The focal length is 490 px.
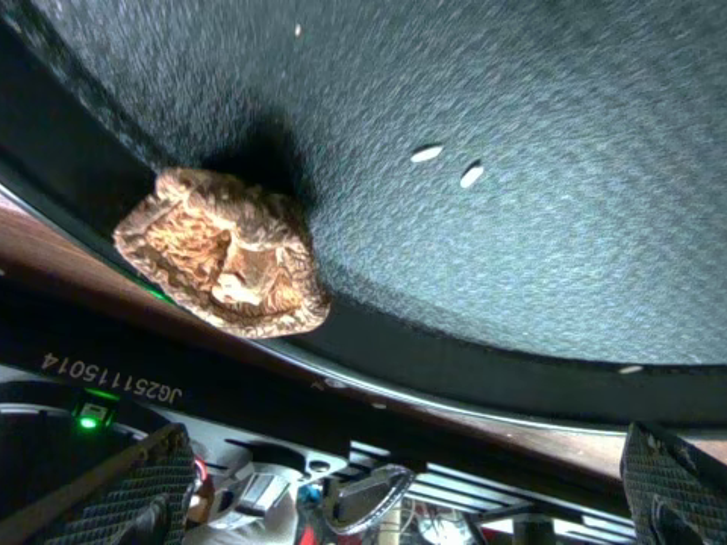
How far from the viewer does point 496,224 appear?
0.410ft

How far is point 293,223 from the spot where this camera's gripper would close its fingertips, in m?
0.054

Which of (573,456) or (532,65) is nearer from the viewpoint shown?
(532,65)

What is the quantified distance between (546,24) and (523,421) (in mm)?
137

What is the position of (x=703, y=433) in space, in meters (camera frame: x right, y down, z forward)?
(0.123, 0.058, 0.165)

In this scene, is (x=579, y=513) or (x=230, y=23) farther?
(x=579, y=513)

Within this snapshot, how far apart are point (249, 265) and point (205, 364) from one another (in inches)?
3.76

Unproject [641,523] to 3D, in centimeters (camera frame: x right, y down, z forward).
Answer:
(5.0, 4.5, 8.3)

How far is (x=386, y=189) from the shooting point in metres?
0.121

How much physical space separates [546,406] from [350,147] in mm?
123

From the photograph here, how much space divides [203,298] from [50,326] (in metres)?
0.088

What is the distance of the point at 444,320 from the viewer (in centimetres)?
16.2

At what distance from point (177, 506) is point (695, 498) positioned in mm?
87

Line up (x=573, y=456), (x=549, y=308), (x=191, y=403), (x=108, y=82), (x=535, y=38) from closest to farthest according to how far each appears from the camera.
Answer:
(x=535, y=38)
(x=108, y=82)
(x=549, y=308)
(x=191, y=403)
(x=573, y=456)

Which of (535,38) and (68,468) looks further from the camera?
(68,468)

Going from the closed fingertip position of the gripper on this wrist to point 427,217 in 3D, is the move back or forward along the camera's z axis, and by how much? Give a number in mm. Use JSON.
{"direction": "forward", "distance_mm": 32}

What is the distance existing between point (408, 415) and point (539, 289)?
0.369 ft

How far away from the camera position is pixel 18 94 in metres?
0.108

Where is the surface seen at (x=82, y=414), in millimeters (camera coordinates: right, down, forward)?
(-91, 46, 169)

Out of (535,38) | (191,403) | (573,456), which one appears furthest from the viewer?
(573,456)

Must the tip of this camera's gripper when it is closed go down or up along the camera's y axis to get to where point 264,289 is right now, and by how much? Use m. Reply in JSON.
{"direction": "up", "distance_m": 0.030}

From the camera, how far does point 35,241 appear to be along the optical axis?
15.9cm

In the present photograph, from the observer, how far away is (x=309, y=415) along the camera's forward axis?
21.1 centimetres

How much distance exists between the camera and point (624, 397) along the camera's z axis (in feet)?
0.569

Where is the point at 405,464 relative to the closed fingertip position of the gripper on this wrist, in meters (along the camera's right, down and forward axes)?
(0.011, 0.055, 0.133)

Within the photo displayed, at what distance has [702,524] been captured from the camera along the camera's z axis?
0.219 ft

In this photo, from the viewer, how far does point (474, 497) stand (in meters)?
0.263
